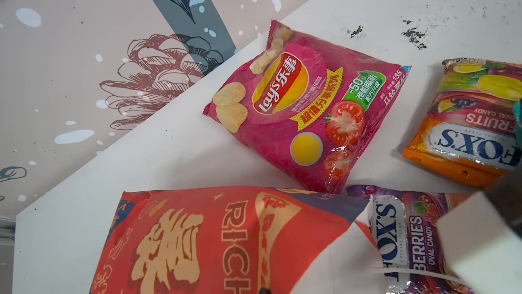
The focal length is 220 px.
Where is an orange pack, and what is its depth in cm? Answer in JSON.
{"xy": [465, 144], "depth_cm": 24.8}
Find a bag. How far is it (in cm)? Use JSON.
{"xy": [306, 111], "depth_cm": 27.7}
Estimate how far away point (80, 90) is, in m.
0.388
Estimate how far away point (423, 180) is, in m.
0.273
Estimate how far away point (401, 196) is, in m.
0.250
